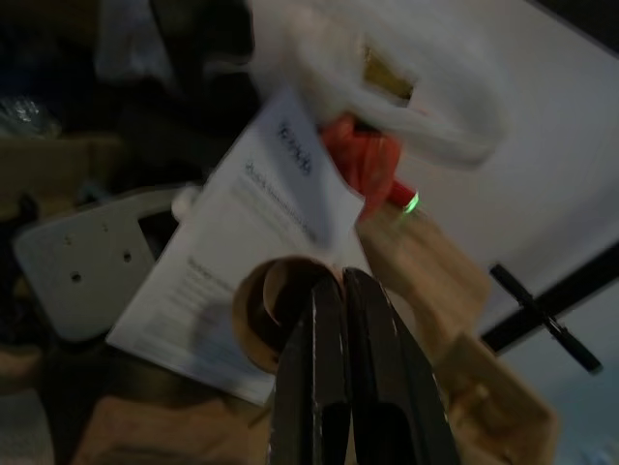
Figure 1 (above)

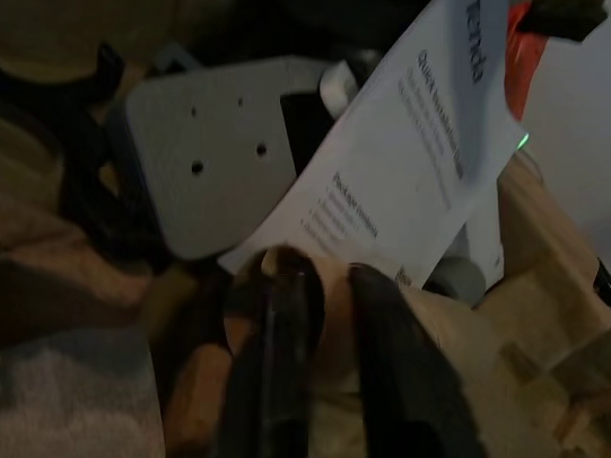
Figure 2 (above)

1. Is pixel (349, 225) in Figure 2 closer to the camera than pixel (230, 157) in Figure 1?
yep
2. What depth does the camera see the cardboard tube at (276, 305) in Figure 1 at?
107 mm
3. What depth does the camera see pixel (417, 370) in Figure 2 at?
74 mm
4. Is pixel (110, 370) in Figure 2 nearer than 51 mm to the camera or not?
nope
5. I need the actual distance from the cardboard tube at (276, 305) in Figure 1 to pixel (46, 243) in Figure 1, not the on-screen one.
94 mm
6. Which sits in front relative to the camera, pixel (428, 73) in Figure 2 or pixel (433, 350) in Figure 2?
pixel (433, 350) in Figure 2
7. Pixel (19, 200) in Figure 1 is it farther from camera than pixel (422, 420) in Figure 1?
yep
